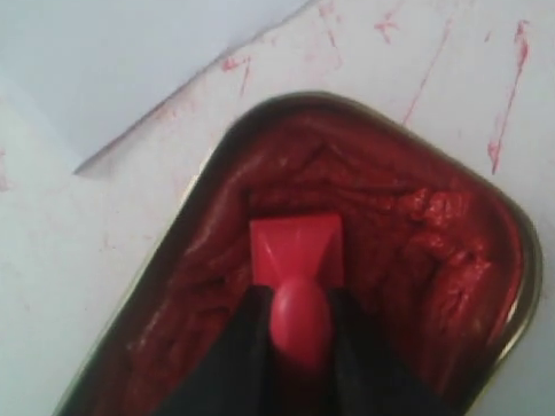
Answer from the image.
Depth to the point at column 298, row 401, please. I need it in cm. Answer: 10.2 cm.
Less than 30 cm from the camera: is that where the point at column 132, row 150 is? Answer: Yes.
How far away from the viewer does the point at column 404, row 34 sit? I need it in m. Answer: 0.173 m.
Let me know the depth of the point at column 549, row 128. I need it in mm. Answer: 171 mm.
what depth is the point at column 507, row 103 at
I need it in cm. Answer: 17.2 cm.
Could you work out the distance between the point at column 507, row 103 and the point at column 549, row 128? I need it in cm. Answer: 1.5 cm.
